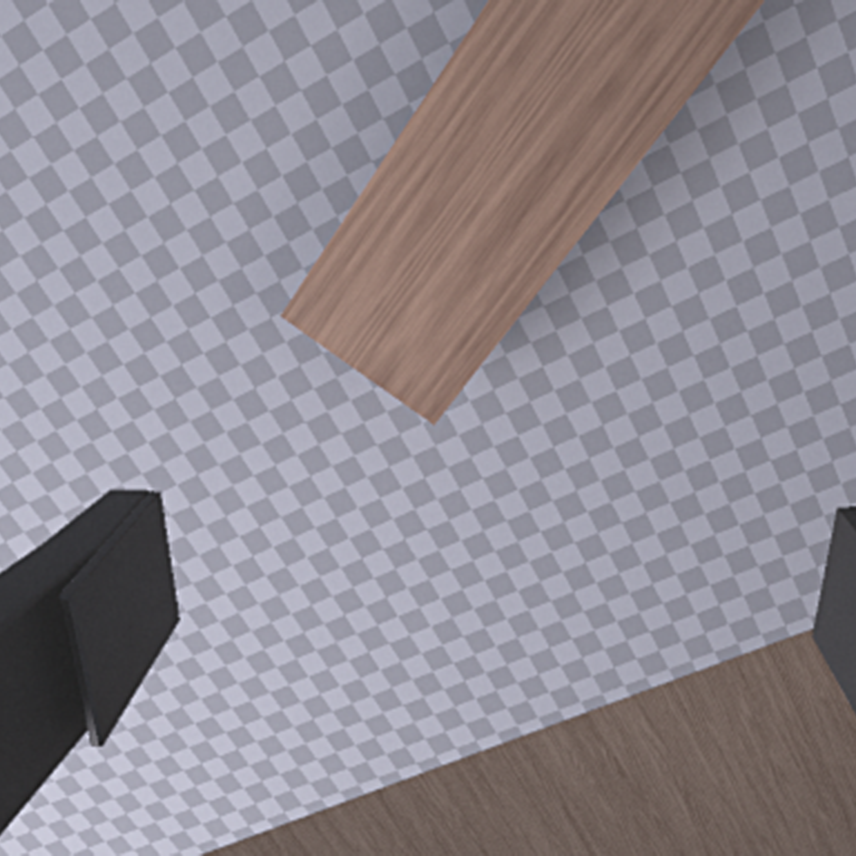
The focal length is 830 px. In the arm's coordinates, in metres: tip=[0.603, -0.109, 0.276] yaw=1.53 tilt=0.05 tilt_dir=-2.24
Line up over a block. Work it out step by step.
Block: pixel (500, 181)
Spot straight below the gripper: (520, 303)
Gap right in the picture ≈ -0.006 m
Gap up in the picture ≈ 0.046 m
Picture right, in the arm's axes = (cos(yaw), sin(yaw)) = (cos(1.53), sin(1.53)) = (0.041, 0.999)
Picture up, in the arm's axes = (-sin(yaw), cos(yaw)) = (-0.999, 0.041)
Move = gap right × picture right + gap up × picture up = -0.006 × (0.041, 0.999) + 0.046 × (-0.999, 0.041) = (-0.046, -0.004) m
New position = tip + move = (0.603, -0.109) + (-0.046, -0.004) = (0.557, -0.113) m
Distance to move = √((-0.046)² + (-0.004)²) = 0.046 m
Lined up already (within 0.02 m)? 0.046 ≥ 0.02, so no
